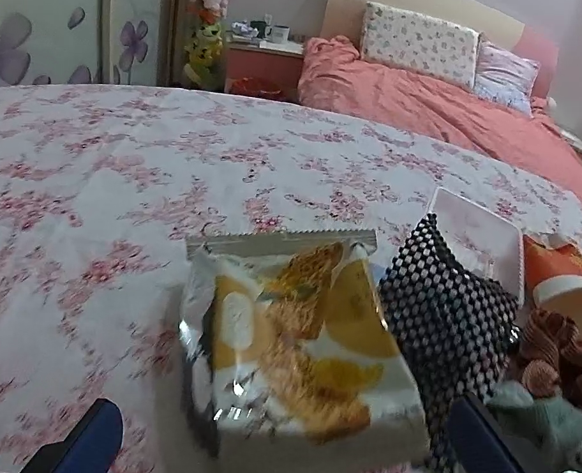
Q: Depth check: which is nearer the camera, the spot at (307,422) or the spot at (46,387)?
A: the spot at (307,422)
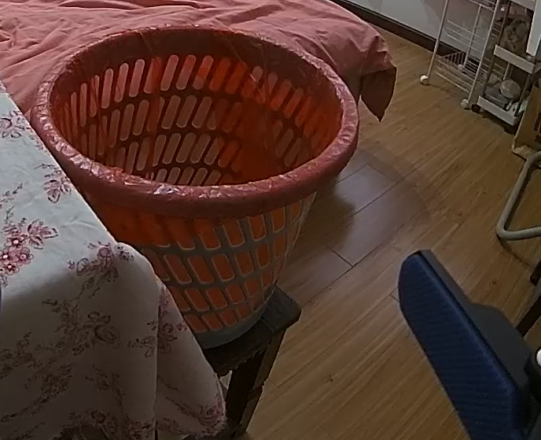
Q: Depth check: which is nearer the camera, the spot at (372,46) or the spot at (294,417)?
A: the spot at (294,417)
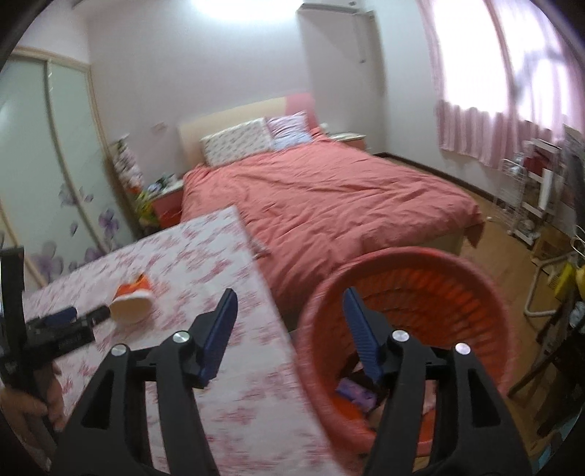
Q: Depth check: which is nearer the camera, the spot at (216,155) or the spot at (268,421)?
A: the spot at (268,421)
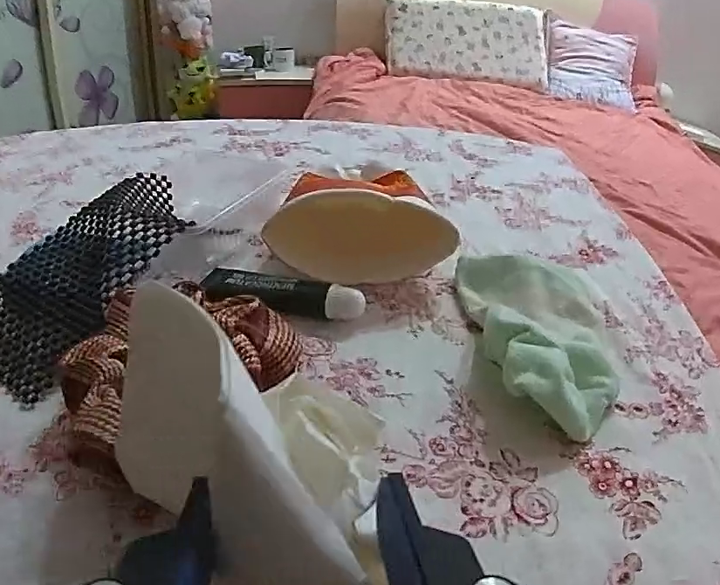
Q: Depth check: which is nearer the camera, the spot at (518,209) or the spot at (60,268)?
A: the spot at (60,268)
